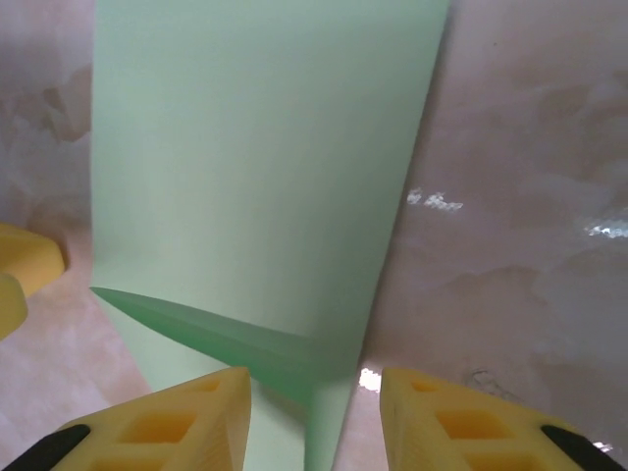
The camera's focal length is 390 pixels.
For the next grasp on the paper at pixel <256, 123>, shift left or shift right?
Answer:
For the paper at pixel <256, 123>, it's left.
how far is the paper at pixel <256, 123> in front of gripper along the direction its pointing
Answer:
Around 1.8 inches to go.
